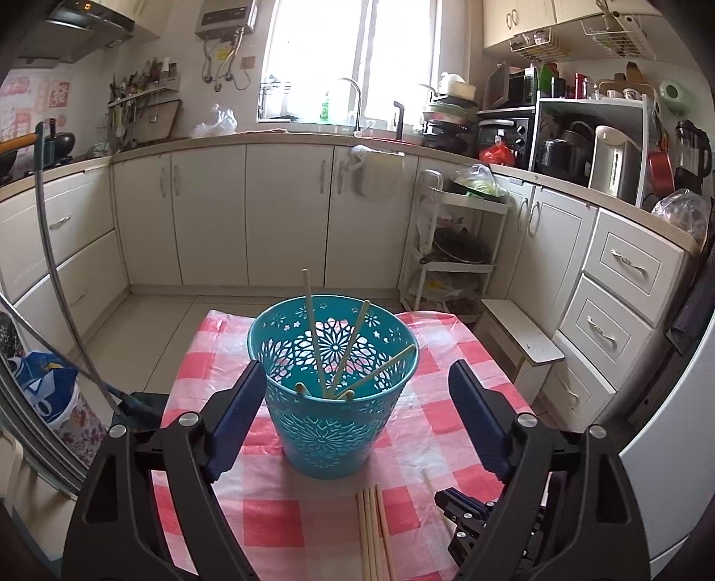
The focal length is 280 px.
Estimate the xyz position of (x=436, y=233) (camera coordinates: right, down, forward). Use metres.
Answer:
(0.362, -0.257, 1.178)

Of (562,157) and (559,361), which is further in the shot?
(562,157)

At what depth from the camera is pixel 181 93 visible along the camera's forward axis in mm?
1112

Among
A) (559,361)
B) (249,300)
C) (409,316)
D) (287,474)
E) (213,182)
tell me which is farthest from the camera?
(249,300)

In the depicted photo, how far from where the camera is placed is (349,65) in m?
1.303

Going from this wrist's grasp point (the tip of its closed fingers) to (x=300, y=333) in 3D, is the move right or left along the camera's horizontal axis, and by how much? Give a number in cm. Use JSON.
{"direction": "left", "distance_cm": 5.5}

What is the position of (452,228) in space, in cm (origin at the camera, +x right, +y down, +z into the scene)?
(44.3, -28.7, 119.4)

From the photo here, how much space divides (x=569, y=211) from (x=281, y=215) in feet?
3.713

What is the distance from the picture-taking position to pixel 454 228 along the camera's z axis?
1196mm

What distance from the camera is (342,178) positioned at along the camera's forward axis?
109.2 centimetres

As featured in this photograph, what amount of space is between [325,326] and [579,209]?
90.3 centimetres

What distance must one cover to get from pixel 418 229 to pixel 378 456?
3.558 feet

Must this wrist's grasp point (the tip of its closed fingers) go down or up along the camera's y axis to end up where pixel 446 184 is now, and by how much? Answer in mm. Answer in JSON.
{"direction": "up", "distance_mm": 472}

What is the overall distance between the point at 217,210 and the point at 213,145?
0.956 feet

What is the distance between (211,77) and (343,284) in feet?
4.979

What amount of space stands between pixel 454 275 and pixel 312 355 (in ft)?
3.440

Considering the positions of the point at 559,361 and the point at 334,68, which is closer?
the point at 559,361

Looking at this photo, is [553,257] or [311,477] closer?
[311,477]

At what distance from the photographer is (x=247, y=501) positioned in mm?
198

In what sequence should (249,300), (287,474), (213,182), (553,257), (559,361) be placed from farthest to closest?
(249,300)
(213,182)
(553,257)
(559,361)
(287,474)

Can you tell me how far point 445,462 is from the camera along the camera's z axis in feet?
0.862

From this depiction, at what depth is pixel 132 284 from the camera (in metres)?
1.147

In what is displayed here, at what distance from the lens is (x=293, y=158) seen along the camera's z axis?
1022 millimetres

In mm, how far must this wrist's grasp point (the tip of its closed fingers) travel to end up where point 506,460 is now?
84

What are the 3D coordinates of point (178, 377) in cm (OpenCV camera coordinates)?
(-25.0, 12.3, 31.7)

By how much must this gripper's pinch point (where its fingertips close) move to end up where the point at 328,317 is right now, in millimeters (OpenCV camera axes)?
(-27, -8, 141)

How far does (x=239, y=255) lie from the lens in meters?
1.190
